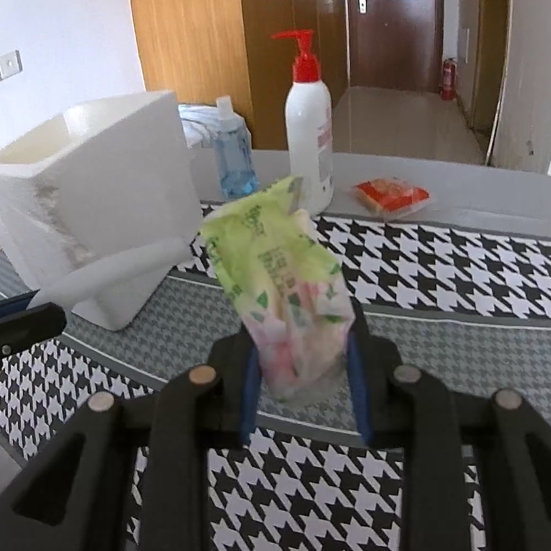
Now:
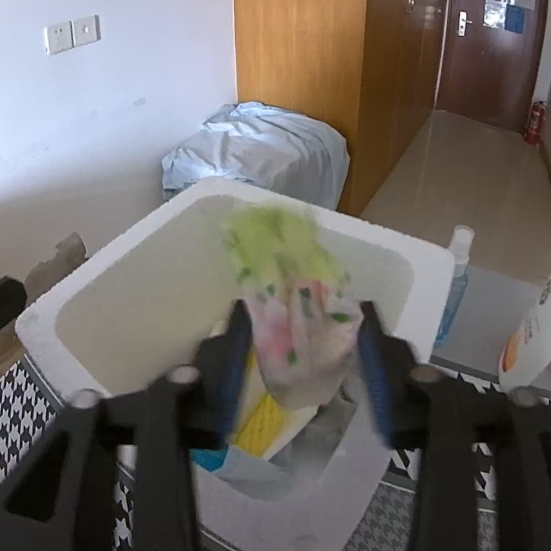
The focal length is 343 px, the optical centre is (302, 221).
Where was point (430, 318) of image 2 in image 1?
[136, 104]
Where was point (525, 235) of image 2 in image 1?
hidden
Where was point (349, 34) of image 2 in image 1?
[230, 24]
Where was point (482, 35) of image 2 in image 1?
[383, 8]
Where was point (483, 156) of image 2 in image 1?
[398, 118]
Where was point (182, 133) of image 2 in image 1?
hidden
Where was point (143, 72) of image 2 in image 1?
[60, 90]
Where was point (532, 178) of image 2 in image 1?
[450, 129]
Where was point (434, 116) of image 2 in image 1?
[351, 92]
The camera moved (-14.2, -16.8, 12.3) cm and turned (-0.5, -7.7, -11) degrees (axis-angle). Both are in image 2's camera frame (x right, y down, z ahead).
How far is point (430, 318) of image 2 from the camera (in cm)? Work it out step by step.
Match in image 1: (136, 104)
Lens distortion: too large to triangulate
Estimated depth ~ 14.5 cm
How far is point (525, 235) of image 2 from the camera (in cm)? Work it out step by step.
Match in image 1: hidden, so can't triangulate
Estimated depth ~ 166.5 cm
